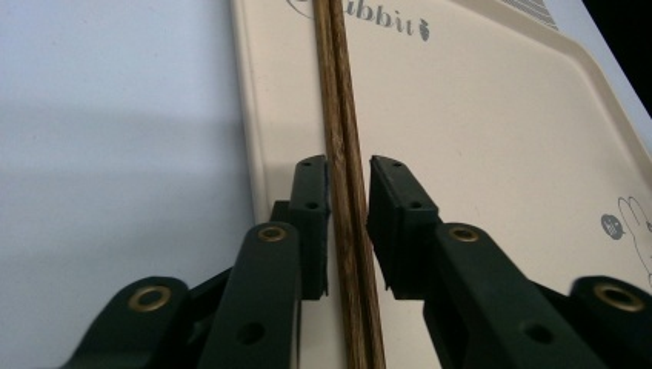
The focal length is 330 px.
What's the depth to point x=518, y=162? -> 0.207 meters
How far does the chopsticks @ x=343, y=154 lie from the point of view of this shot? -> 0.130 meters
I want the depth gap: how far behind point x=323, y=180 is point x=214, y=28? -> 0.040 meters
